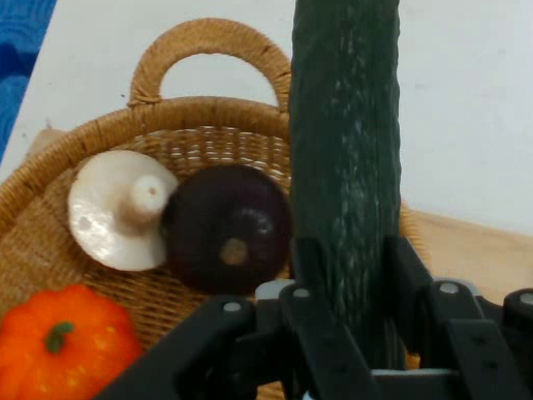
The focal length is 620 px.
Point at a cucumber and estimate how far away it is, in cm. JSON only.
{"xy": [345, 88], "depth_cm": 19.7}
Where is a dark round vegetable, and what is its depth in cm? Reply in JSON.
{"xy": [225, 222], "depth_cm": 34.8}
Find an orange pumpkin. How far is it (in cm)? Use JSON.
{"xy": [65, 342], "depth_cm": 34.0}
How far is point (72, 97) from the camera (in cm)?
53.2
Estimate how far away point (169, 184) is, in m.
0.376
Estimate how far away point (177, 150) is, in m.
0.425
